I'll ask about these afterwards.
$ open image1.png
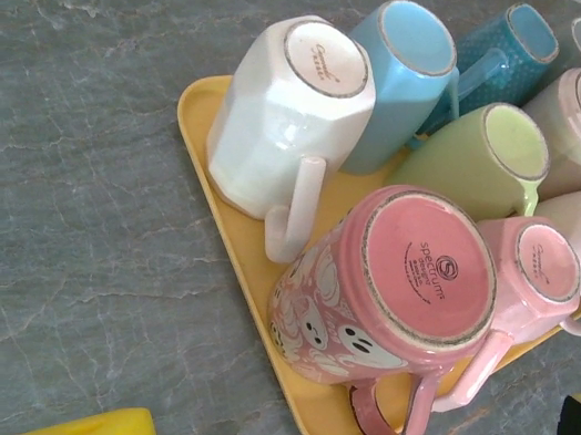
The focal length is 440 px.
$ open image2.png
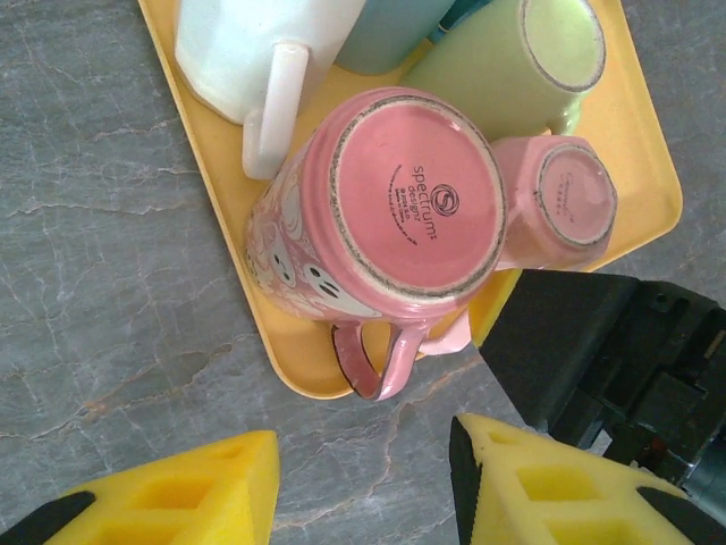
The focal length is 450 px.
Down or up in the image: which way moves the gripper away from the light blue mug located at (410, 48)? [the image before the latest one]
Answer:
down
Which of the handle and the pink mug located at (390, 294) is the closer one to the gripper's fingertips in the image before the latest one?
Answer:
pink mug
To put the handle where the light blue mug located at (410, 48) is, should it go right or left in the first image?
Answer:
right
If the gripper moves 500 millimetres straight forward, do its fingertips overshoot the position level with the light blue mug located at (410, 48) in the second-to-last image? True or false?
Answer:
True
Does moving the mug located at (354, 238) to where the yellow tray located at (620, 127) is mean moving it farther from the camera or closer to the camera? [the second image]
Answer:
farther
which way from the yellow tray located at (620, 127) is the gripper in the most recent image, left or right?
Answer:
left
